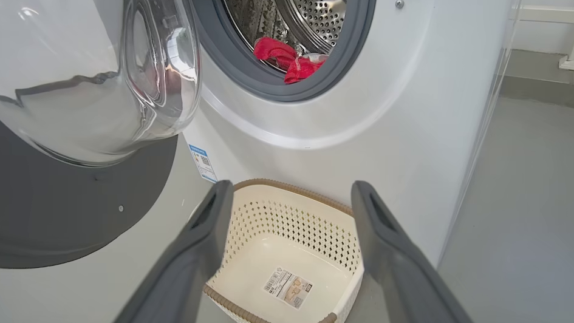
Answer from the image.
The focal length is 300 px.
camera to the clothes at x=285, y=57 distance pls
~51.7 centimeters.
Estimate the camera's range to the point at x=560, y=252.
~52.2 centimeters.
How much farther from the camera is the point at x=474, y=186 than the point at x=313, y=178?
~13.9 centimeters.
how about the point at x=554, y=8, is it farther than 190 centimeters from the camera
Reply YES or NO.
NO.
